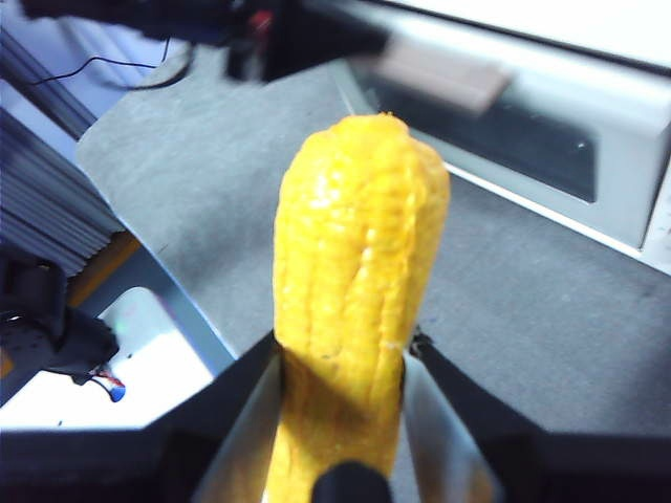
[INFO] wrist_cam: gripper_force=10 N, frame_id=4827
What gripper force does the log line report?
The log line reports a gripper force of 10 N.

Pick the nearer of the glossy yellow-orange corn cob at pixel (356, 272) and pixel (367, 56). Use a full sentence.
Of the two, the glossy yellow-orange corn cob at pixel (356, 272) and pixel (367, 56), the one nearest the camera is the glossy yellow-orange corn cob at pixel (356, 272).

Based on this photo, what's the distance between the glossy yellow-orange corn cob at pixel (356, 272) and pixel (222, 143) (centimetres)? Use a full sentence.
The distance of the glossy yellow-orange corn cob at pixel (356, 272) from pixel (222, 143) is about 55.1 centimetres.

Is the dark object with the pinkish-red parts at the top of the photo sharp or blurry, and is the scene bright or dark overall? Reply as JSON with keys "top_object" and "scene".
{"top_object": "blurry", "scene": "bright"}

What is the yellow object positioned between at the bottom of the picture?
It is between the two fingers of the gripper.

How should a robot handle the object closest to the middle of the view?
Grip it gently but firmly around its sides, since its smooth, shiny surface could slip.

